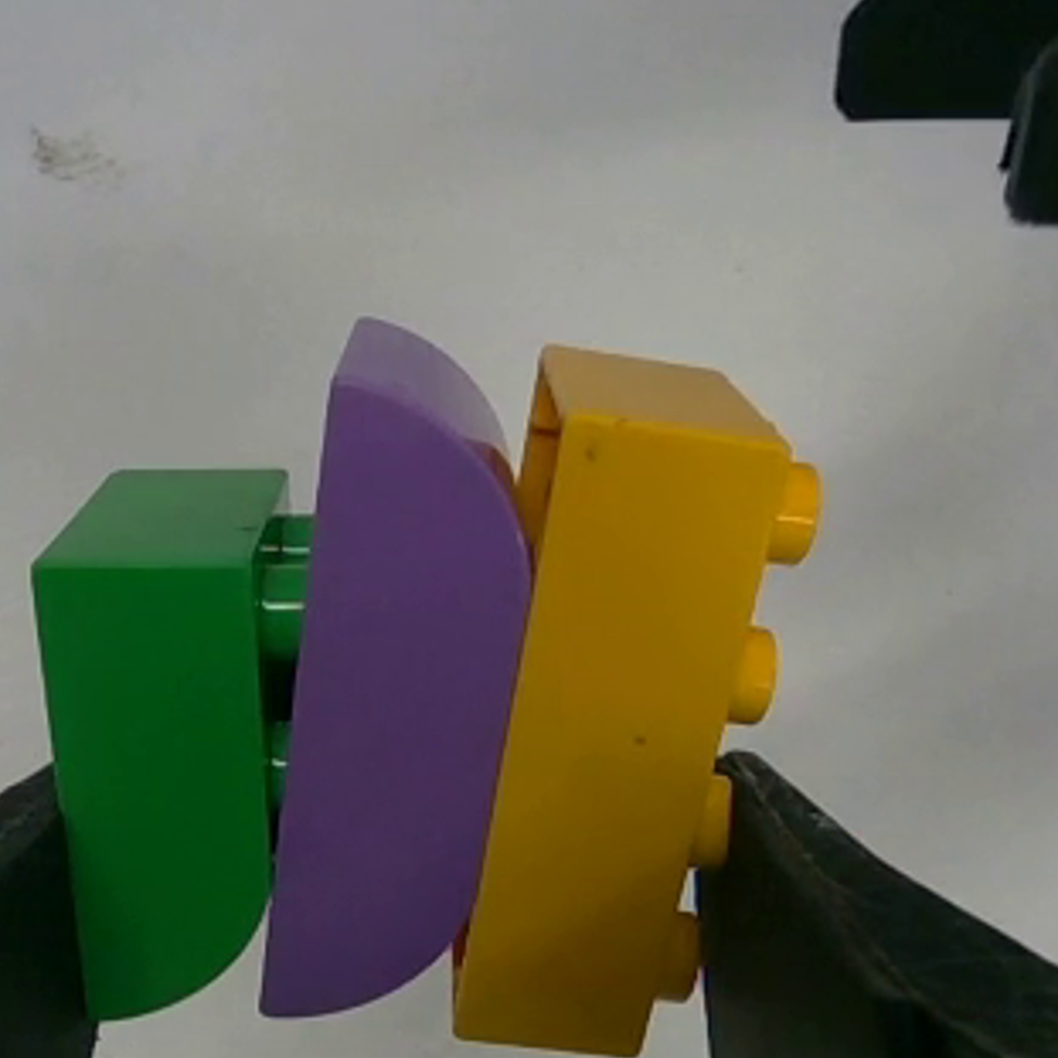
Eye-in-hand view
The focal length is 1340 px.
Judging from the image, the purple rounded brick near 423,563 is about 6 centimeters long.
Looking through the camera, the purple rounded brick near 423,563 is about 11 centimeters away.
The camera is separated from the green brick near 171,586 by 11 centimeters.
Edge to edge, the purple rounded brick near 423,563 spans 2 centimeters.
